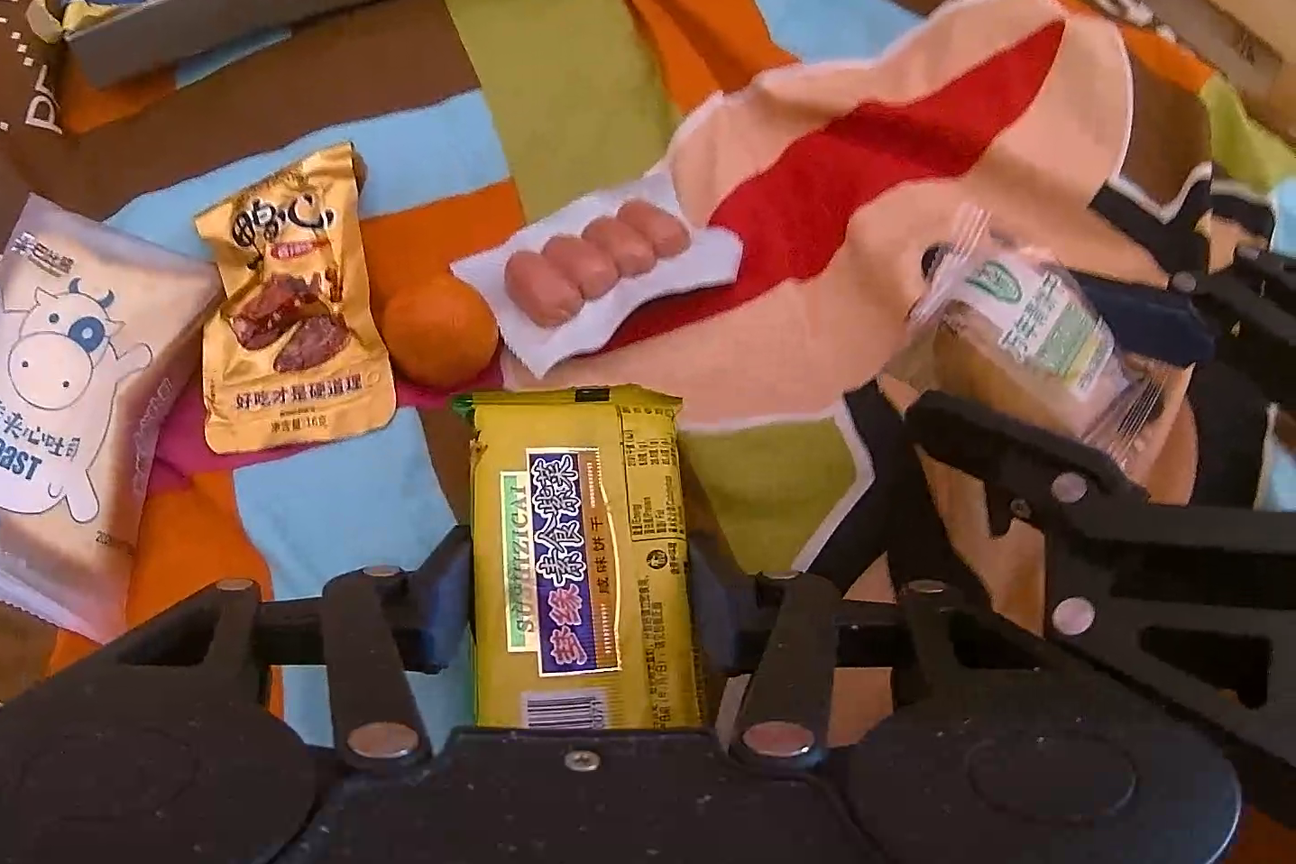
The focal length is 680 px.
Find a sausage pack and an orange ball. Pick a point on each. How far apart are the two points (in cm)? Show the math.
Sausage pack: pixel (601, 261), depth ~ 21.5 cm
Orange ball: pixel (436, 331), depth ~ 19.9 cm
Offset across the image ~ 5.5 cm
Depth offset = 21.5 - 19.9 = 1.6 cm
Straight-line distance = sqrt(offset across the image**2 + depth offset**2) = sqrt(5.5**2 + 1.6**2) = 5.7 cm
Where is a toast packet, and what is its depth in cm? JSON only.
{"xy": [32, 400], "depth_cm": 15.3}
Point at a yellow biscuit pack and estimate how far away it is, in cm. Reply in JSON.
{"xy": [582, 555], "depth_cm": 14.2}
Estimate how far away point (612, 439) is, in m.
0.155
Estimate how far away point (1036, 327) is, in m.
0.124
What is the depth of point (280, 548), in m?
0.168
